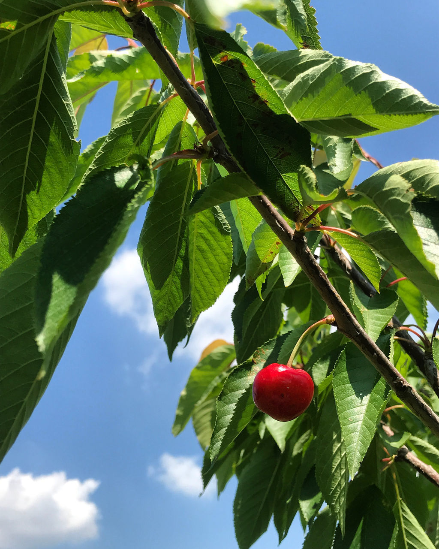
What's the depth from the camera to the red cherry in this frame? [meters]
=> 0.31 m
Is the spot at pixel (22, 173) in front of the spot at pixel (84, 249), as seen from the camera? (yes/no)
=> no
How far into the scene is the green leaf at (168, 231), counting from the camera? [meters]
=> 0.29 m
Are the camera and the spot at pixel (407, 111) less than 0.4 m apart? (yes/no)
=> yes
